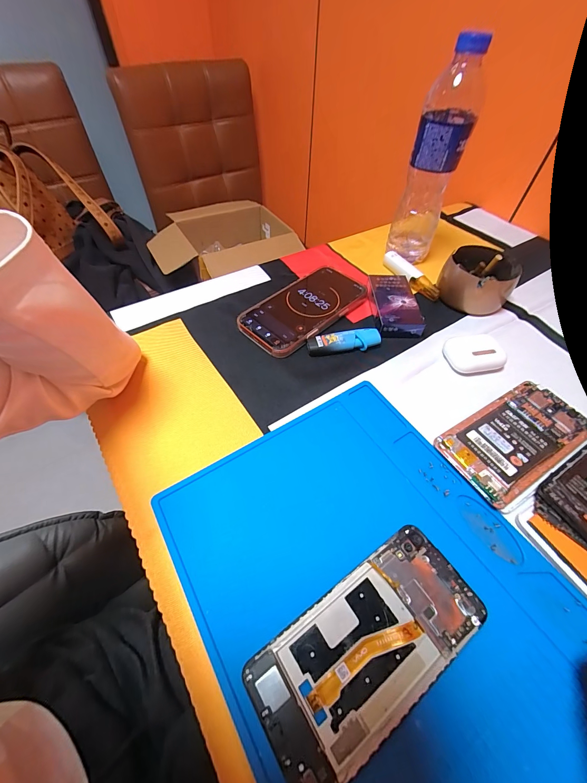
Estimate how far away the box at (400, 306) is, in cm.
39.0
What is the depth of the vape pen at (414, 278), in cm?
43.5
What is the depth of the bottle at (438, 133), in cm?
39.4
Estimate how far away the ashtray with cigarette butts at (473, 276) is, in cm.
40.6
